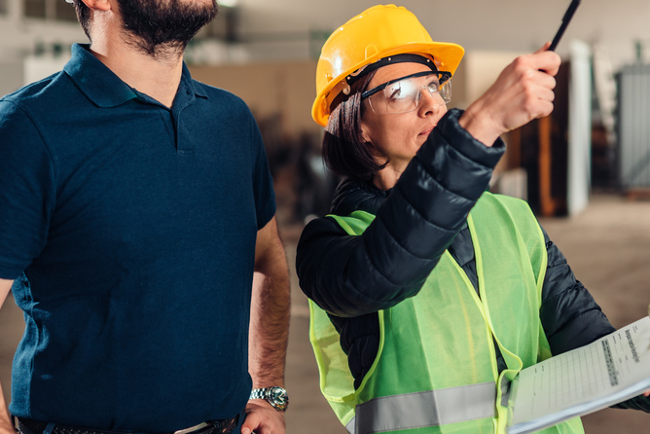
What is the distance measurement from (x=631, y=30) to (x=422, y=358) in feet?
69.8

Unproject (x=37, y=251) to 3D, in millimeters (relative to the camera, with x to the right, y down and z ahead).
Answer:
(-554, 66, 1598)

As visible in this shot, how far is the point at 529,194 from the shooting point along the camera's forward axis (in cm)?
1485

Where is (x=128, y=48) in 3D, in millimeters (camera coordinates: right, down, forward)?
(-426, -368, 1786)

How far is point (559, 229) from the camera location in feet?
44.7

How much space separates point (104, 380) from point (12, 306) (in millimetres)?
7949

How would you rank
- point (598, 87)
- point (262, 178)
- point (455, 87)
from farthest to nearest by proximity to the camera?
1. point (598, 87)
2. point (455, 87)
3. point (262, 178)

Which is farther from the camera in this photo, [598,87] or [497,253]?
[598,87]

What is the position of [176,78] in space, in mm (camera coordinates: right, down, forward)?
(-335, -314, 1858)

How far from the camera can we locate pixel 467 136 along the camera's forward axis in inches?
53.0

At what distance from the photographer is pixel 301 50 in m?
24.3

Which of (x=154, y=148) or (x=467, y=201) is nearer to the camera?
(x=467, y=201)

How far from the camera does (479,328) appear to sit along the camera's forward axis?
5.47 feet

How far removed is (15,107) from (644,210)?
16.1 metres

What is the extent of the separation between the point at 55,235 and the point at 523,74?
944 millimetres

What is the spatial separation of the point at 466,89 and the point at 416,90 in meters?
11.7

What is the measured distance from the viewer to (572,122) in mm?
14852

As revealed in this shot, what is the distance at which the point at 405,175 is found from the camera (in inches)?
55.5

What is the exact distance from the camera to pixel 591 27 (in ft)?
69.7

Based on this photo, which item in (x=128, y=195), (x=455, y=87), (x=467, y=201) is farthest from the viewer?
(x=455, y=87)

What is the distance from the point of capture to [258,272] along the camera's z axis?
222 cm

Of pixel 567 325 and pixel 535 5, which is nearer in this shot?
pixel 567 325

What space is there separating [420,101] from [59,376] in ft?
3.19
